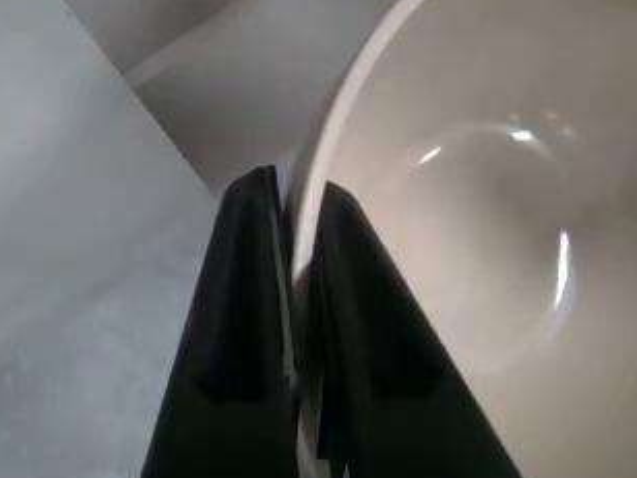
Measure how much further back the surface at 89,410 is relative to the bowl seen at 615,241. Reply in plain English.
Looks like 49.2 cm.
